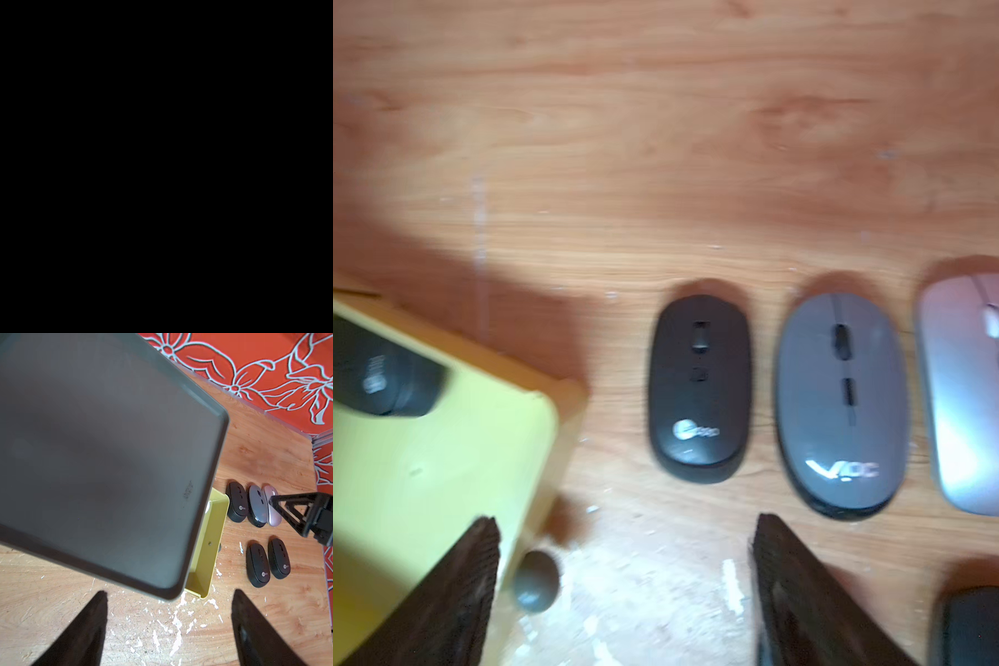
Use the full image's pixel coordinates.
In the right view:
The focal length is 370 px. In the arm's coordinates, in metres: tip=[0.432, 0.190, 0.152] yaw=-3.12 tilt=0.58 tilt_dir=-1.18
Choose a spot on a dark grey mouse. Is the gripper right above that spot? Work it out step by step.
Dark grey mouse: at (842, 404)
Going straight down, the gripper lands at: (678, 447)
Gap right in the picture ≈ 0.080 m
Gap up in the picture ≈ 0.022 m
Picture right, in the arm's axes = (cos(yaw), sin(yaw)) = (cos(-3.12), sin(-3.12)) = (-1.000, -0.022)
Picture up, in the arm's axes = (-sin(yaw), cos(yaw)) = (0.022, -1.000)
Move = gap right × picture right + gap up × picture up = 0.080 × (-1.000, -0.022) + 0.022 × (0.022, -1.000) = (-0.080, -0.024) m
Target = tip + move = (0.432, 0.190) + (-0.080, -0.024) = (0.352, 0.166) m
Length of the move = √((-0.080)² + (-0.024)²) = 0.084 m
Lined up (within 0.02 m)? 0.084 ≥ 0.02, so no
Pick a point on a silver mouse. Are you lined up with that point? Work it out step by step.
Silver mouse: at (998, 386)
Going straight down, the gripper lands at: (678, 447)
Gap right in the picture ≈ 0.149 m
Gap up in the picture ≈ 0.032 m
Picture right, in the arm's axes = (cos(yaw), sin(yaw)) = (cos(-3.12), sin(-3.12)) = (-1.000, -0.022)
Picture up, in the arm's axes = (-sin(yaw), cos(yaw)) = (0.022, -1.000)
Move = gap right × picture right + gap up × picture up = 0.149 × (-1.000, -0.022) + 0.032 × (0.022, -1.000) = (-0.148, -0.035) m
Target = tip + move = (0.432, 0.190) + (-0.148, -0.035) = (0.284, 0.155) m
Length of the move = √((-0.148)² + (-0.035)²) = 0.152 m
Lined up (within 0.02 m)? 0.152 ≥ 0.02, so no
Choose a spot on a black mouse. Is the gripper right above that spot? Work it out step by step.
Black mouse: at (701, 386)
Going straight down, the gripper lands at: (678, 447)
Gap right in the picture ≈ 0.013 m
Gap up in the picture ≈ 0.029 m
Picture right, in the arm's axes = (cos(yaw), sin(yaw)) = (cos(-3.12), sin(-3.12)) = (-1.000, -0.022)
Picture up, in the arm's axes = (-sin(yaw), cos(yaw)) = (0.022, -1.000)
Move = gap right × picture right + gap up × picture up = 0.013 × (-1.000, -0.022) + 0.029 × (0.022, -1.000) = (-0.012, -0.029) m
Target = tip + move = (0.432, 0.190) + (-0.012, -0.029) = (0.420, 0.161) m
Length of the move = √((-0.012)² + (-0.029)²) = 0.031 m
Lined up (within 0.02 m)? 0.031 ≥ 0.02, so no
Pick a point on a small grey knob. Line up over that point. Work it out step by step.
Small grey knob: at (535, 579)
Going straight down, the gripper lands at: (678, 447)
Gap right in the picture ≈ -0.081 m
Gap up in the picture ≈ -0.074 m
Picture right, in the arm's axes = (cos(yaw), sin(yaw)) = (cos(-3.12), sin(-3.12)) = (-1.000, -0.022)
Picture up, in the arm's axes = (-sin(yaw), cos(yaw)) = (0.022, -1.000)
Move = gap right × picture right + gap up × picture up = -0.081 × (-1.000, -0.022) + (-0.074) × (0.022, -1.000) = (0.079, 0.076) m
Target = tip + move = (0.432, 0.190) + (0.079, 0.076) = (0.511, 0.266) m
Length of the move = √(0.079² + 0.076²) = 0.110 m
Already lined up (within 0.02 m)? 0.110 ≥ 0.02, so no
